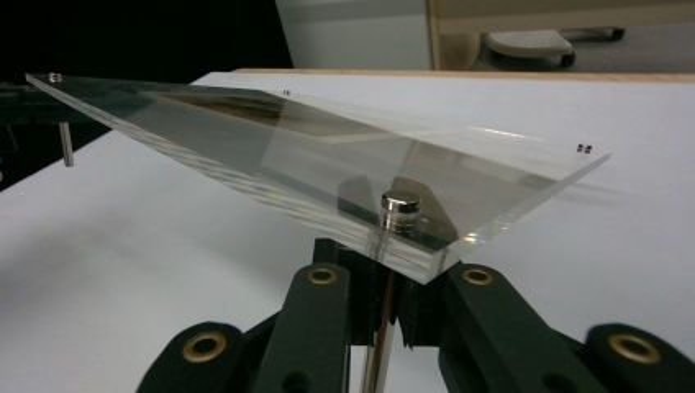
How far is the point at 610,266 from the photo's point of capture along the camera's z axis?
0.20 metres

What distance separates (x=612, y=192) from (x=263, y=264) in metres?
0.25

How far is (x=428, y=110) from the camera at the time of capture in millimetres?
382

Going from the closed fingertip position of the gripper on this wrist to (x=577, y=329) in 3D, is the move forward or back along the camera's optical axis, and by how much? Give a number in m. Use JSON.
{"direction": "forward", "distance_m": 0.067}

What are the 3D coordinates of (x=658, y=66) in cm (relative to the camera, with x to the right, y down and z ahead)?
(123.4, -51.6, 140.4)

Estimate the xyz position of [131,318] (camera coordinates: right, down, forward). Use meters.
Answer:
(-0.153, 0.087, 0.251)

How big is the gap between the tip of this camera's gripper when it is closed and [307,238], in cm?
17.0

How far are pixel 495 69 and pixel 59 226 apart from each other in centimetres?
179.5

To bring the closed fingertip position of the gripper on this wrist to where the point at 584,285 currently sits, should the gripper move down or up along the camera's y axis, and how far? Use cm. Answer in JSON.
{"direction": "down", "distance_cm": 4.3}

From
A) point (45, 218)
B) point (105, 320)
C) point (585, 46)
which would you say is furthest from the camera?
point (585, 46)

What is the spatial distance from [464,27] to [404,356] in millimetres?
1428

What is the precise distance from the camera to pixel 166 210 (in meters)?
0.35

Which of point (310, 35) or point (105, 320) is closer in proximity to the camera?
point (105, 320)

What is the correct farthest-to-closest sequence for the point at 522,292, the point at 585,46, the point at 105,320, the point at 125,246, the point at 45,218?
the point at 585,46 > the point at 45,218 > the point at 125,246 > the point at 105,320 > the point at 522,292

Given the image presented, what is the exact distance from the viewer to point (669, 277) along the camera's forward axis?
18.9cm

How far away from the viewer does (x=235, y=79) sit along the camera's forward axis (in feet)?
2.03

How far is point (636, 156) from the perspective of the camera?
262 mm

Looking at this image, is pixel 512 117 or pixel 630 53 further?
pixel 630 53

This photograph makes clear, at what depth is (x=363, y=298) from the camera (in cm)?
7.8

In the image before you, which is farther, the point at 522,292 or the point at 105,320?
the point at 105,320

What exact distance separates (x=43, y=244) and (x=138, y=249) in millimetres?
126

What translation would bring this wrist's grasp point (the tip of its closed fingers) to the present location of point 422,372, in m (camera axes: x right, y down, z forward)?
(0.029, 0.083, 0.068)

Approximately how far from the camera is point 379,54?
1.49m

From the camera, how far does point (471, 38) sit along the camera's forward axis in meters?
1.73

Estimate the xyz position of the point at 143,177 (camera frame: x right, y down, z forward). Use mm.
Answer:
(-237, -22, 414)

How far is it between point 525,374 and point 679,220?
24.4 cm

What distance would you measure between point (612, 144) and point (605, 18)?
1.14 metres
